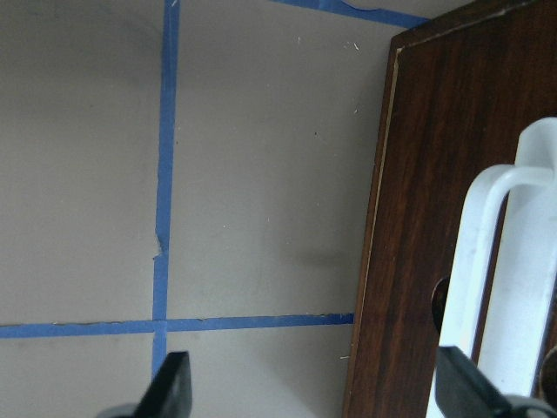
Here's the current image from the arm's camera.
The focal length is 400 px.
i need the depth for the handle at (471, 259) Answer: 17 cm
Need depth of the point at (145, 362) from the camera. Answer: 31 cm
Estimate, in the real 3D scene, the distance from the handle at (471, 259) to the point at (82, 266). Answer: 25 cm
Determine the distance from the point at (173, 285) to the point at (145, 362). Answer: 6 cm
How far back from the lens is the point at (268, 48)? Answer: 29 cm
